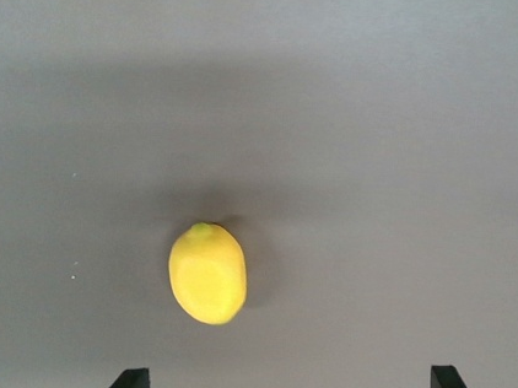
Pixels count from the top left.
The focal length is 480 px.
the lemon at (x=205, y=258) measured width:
2.4 in
